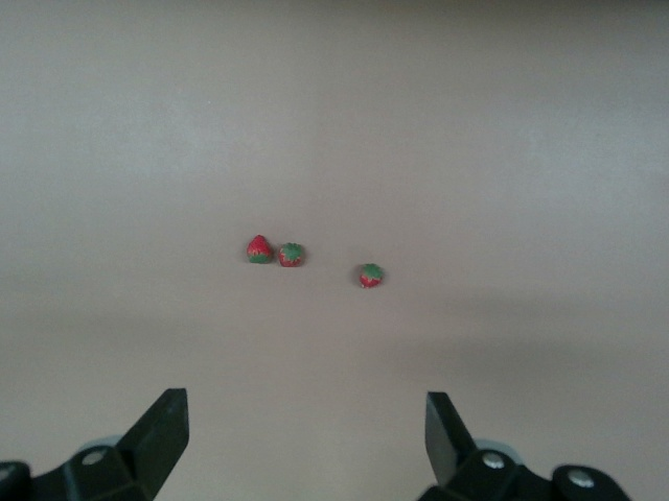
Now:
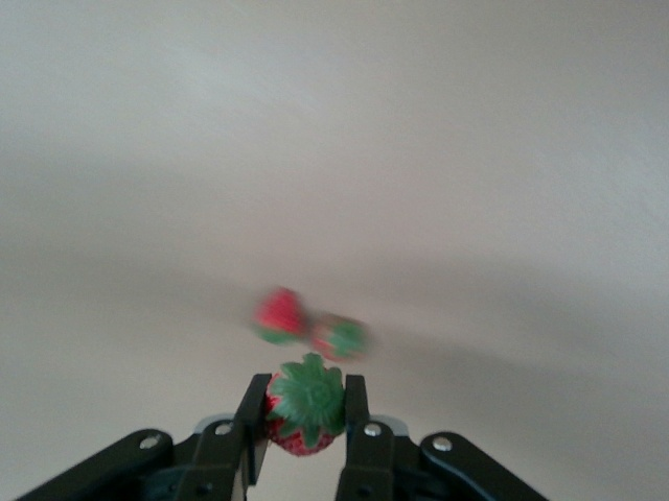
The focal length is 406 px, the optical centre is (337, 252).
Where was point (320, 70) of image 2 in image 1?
[260, 126]
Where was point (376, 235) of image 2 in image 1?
[304, 200]
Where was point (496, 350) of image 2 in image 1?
[376, 245]
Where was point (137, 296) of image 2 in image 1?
[187, 259]
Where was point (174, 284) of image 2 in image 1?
[205, 247]
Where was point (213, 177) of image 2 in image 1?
[217, 187]
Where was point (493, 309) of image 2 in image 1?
[369, 225]
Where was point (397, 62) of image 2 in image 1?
[295, 116]
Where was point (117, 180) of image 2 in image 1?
[168, 198]
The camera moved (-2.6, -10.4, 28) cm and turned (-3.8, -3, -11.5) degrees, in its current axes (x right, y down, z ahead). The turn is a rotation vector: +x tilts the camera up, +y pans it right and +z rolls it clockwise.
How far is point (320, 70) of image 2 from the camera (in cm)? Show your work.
Match in image 1: (260, 126)
Lens distortion: small
With the camera's turn undone = (260, 126) rotated by (3.8, 3, 11.5) degrees = (310, 86)
Disparity in y = 86 - 70 = 16 px
Pixels from centre = 86 - 252 = -166 px
Depth = (focal length * move down - pixels from centre * move ahead) / disparity = (406 * (-10.4) - (-166) * 28) / 16 = (-4222.4 - (-4648)) / 16 = 425.6 / 16 = 26.6 cm
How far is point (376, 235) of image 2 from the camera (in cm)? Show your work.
Match in image 1: (304, 200)
Lens distortion: small
With the camera's turn undone = (304, 200) rotated by (3.8, 3, 11.5) degrees = (339, 169)
Disparity in y = 169 - 235 = -66 px
Pixels from centre = 169 - 252 = -83 px
Depth = (focal length * move down - pixels from centre * move ahead) / disparity = (406 * (-10.4) - (-83) * 28) / (-66) = (-4222.4 - (-2324)) / (-66) = -1898.4 / (-66) = 28.8 cm
